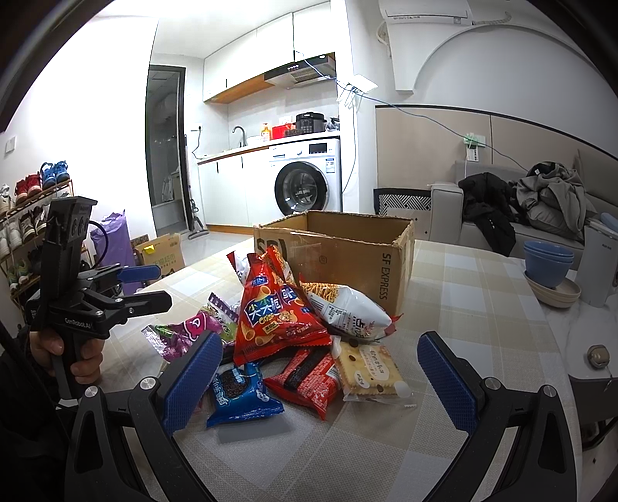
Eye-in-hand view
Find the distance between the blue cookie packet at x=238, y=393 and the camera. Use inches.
7.0

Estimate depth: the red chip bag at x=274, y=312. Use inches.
8.5

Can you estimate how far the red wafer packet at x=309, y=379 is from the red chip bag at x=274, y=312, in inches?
2.7

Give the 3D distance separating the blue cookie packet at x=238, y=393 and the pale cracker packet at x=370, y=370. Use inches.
4.7

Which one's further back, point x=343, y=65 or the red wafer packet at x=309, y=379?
point x=343, y=65

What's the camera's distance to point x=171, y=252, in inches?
59.1

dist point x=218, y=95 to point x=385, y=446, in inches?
134.5

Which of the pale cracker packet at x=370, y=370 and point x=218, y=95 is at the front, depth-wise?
pale cracker packet at x=370, y=370

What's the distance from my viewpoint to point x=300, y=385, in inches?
7.4

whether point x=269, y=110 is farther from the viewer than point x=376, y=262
yep

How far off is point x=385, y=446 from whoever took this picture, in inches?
5.8

